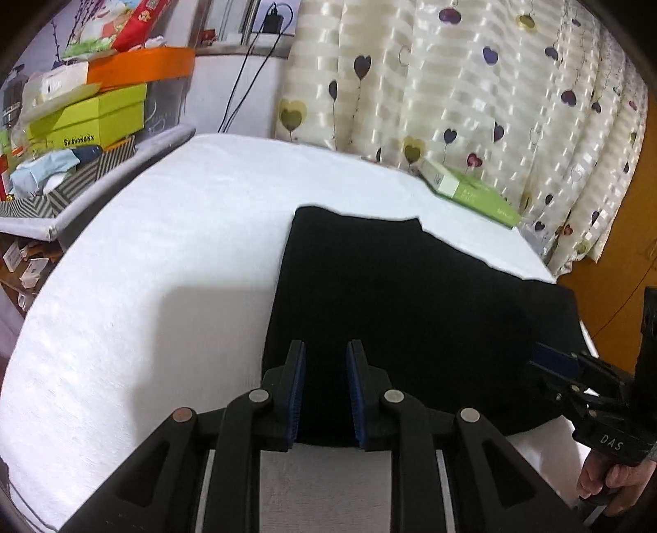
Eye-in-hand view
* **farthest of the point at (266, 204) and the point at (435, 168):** point at (435, 168)
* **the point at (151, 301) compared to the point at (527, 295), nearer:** point at (151, 301)
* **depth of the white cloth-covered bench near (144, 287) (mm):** 147
